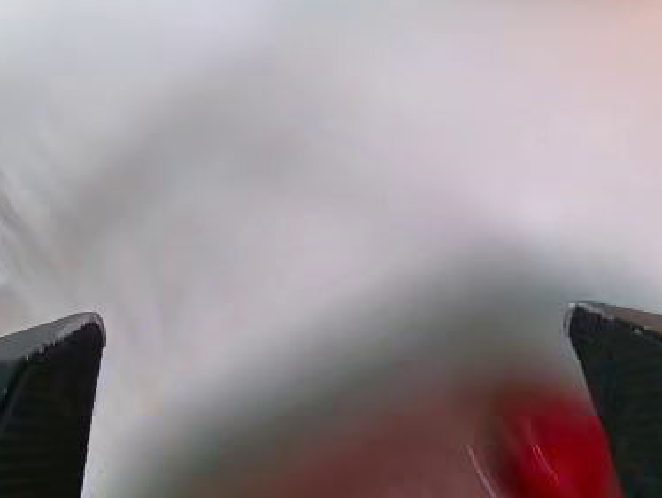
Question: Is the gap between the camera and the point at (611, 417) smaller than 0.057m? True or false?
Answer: false

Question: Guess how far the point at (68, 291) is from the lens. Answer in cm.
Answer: 27.9

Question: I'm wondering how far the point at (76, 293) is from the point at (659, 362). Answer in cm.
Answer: 24.3

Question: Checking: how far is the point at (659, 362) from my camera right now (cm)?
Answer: 8.2

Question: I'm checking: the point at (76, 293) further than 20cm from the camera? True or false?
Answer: true

